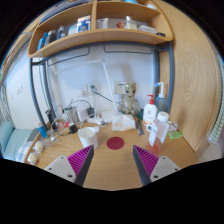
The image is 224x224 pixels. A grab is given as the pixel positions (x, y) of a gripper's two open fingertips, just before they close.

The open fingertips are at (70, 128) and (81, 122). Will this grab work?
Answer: No

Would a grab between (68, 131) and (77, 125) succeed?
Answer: Yes

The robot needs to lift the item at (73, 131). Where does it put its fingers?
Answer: [[67, 132], [78, 125]]

